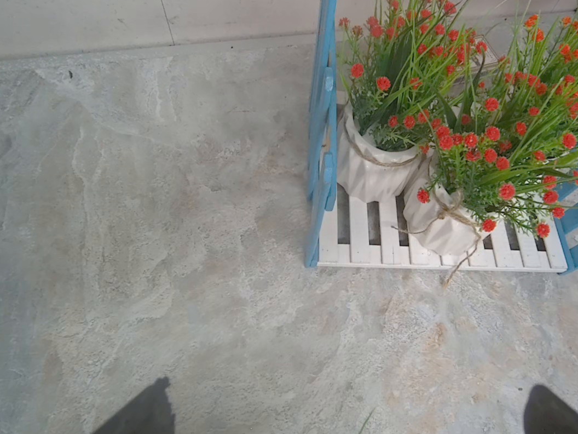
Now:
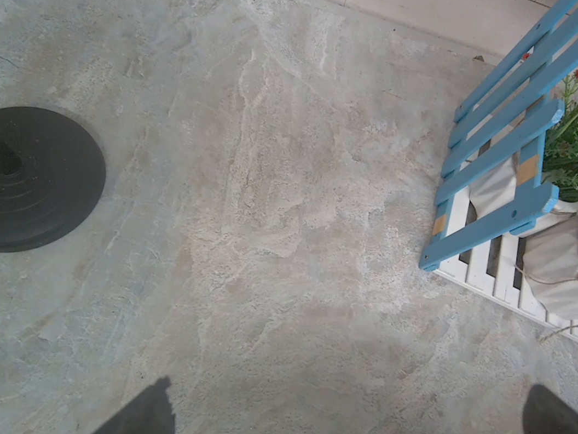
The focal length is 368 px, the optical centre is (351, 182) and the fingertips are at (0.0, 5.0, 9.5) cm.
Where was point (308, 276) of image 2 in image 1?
[190, 324]
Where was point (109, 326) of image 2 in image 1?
out of view
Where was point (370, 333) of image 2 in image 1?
[268, 352]
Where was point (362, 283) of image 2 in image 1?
[249, 307]
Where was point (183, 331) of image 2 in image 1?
out of view
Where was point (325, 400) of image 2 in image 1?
out of view
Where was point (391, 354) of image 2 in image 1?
[295, 363]
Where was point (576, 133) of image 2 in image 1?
[358, 90]
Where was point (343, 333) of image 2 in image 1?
[240, 365]
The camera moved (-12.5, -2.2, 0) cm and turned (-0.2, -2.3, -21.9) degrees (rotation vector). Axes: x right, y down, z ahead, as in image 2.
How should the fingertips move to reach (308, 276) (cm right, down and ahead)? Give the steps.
In image 1: (190, 324)
Lens distortion: small
Without the rotation = (190, 324) rotated by (0.2, 2.3, 21.9) degrees = (167, 254)
Parallax in x = 167 - 308 = -141 px
Pixels from centre = 167 - 351 = -184 px
Depth = (focal length · move right - pixels from centre · move ahead) / parallax = (368 · (-12.5) - (-184) · 0) / (-141) = (-4600 - 0) / (-141) = -4600 / (-141) = 32.6 cm
Right of the camera ≈ -3.8 cm
Down from the camera ≈ 7.8 cm
From the fingertips = (right, down, depth) - fingertips = (-3.8, 7.8, 32.6) - (0.0, 5.0, 9.5) = (-3.8, 2.8, 23.1) cm
Between the fingers? no
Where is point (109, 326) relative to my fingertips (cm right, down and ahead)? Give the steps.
In image 1: out of view, so can't triangulate
Estimated depth ≈ 27.8 cm
Right of the camera ≈ -18.3 cm
Down from the camera ≈ 10.2 cm
From the fingertips = (right, down, depth) - fingertips = (-18.3, 10.2, 27.8) - (0.0, 5.0, 9.5) = (-18.3, 5.2, 18.3) cm
Between the fingers? no
